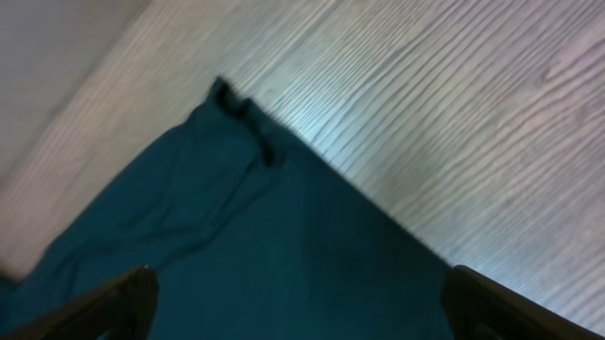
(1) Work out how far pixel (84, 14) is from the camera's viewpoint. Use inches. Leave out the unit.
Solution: 12.8
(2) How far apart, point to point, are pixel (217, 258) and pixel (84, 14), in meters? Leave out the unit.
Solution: 0.305
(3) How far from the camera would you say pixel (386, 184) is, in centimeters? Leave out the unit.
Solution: 32.9
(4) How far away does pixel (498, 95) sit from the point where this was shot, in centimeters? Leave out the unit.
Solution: 30.7
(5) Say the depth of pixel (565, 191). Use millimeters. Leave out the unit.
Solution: 300
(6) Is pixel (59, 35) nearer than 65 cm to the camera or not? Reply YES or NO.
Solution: YES
